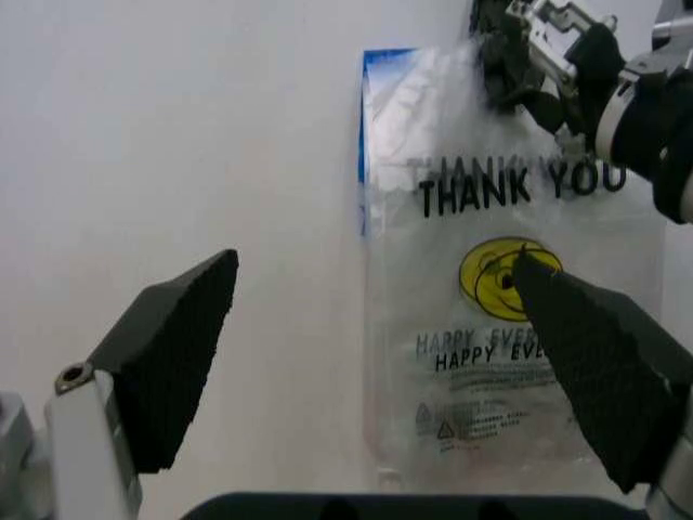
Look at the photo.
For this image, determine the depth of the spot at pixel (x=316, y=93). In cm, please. around 38.5 cm
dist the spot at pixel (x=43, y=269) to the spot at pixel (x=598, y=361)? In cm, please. around 47.7 cm
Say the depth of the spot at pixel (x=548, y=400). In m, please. around 0.400 m
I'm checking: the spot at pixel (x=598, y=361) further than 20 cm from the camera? no
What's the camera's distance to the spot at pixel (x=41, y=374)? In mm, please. around 388 mm
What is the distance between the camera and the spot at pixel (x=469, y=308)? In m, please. around 0.397 m
